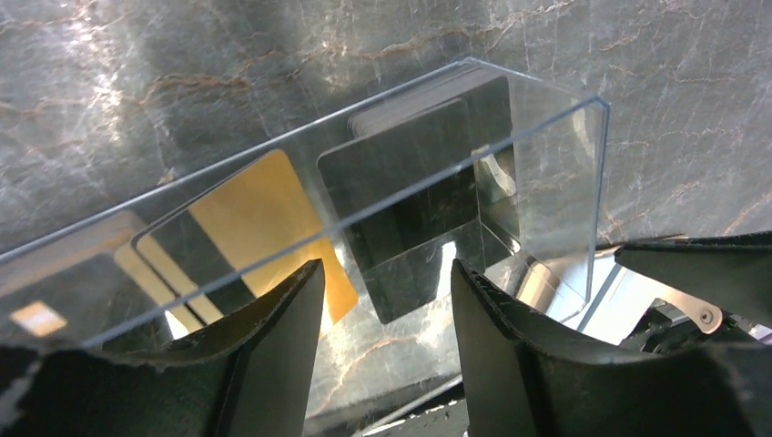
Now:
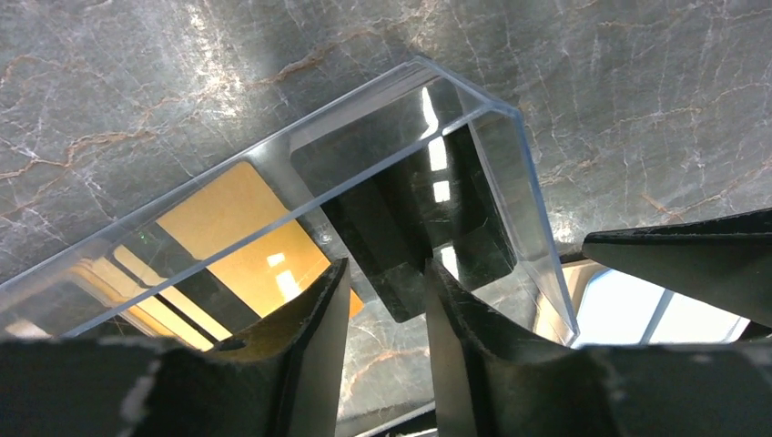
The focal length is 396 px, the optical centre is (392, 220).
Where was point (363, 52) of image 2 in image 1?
[453, 48]
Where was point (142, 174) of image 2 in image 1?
[219, 125]
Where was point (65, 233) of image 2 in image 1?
[107, 180]
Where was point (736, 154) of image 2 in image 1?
[660, 182]
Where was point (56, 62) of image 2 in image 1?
out of view
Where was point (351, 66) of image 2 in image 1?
[440, 58]
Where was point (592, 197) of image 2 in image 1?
[569, 204]
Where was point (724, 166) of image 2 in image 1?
[651, 190]
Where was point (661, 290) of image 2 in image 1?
[598, 288]
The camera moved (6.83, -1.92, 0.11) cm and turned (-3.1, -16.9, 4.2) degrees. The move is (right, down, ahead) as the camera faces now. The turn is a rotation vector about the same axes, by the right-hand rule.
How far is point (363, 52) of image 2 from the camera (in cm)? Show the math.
Match in image 1: (453, 48)
Lens distortion: small
Without the rotation = (453, 48) rotated by (3.1, 16.9, -4.2) degrees = (570, -5)
Shift in x = 570 - 363 = 207 px
Pixels from centre = 570 - 392 = 178 px
Depth = (focal length * move right - pixels from centre * move ahead) / shift = (396 * 6.83 - 178 * 0.11) / 207 = (2704.68 - 19.58) / 207 = 2685.1 / 207 = 13.0 cm
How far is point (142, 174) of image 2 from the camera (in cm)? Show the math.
Match in image 1: (219, 125)
Lens distortion: small
Without the rotation = (219, 125) rotated by (3.1, 16.9, -4.2) degrees = (337, 119)
Shift in x = 337 - 142 = 195 px
Pixels from centre = 337 - 392 = -55 px
Depth = (focal length * move right - pixels from centre * move ahead) / shift = (396 * 6.83 - (-55) * 0.11) / 195 = (2704.68 - (-6.05)) / 195 = 2710.73 / 195 = 13.9 cm
